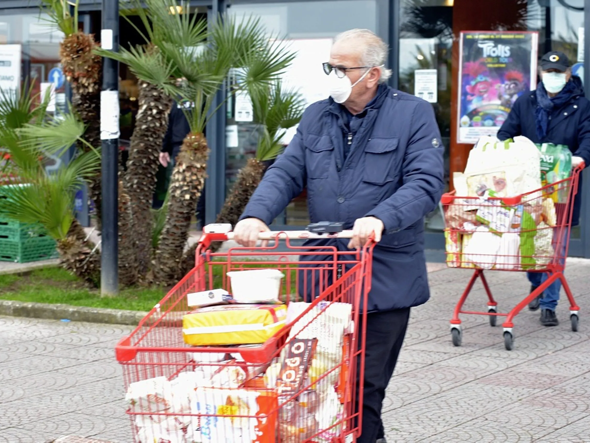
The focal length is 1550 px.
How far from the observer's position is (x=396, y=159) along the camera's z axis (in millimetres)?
5826

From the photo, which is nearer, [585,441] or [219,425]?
[219,425]

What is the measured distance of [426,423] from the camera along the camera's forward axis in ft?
26.4

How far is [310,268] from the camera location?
5.41 meters

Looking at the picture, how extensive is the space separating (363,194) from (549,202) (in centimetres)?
517

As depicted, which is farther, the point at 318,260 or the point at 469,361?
the point at 469,361

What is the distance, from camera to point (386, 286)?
19.1ft

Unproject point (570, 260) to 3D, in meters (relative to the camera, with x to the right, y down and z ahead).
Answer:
(2.95, 0.41, 16.66)

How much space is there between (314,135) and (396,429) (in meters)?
2.39

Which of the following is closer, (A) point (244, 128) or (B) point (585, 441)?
(B) point (585, 441)

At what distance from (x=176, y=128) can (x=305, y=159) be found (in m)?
13.6

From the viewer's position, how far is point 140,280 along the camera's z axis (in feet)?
46.0

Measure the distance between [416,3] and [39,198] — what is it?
6261 mm

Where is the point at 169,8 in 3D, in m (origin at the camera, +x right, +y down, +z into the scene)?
(-1.00, -1.69, 12.33)

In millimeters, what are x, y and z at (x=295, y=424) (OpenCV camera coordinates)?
(0, 617, 4730)

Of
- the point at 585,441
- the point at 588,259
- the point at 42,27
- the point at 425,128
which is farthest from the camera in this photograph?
the point at 42,27

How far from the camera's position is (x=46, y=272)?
15770 millimetres

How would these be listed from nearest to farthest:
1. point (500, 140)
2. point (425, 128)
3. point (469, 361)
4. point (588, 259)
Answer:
point (425, 128) → point (469, 361) → point (500, 140) → point (588, 259)

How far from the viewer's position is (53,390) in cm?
929

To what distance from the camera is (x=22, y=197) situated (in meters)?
12.8

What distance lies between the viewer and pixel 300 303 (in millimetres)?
5120

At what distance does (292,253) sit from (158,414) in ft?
3.14

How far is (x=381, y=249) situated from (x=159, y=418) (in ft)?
4.88
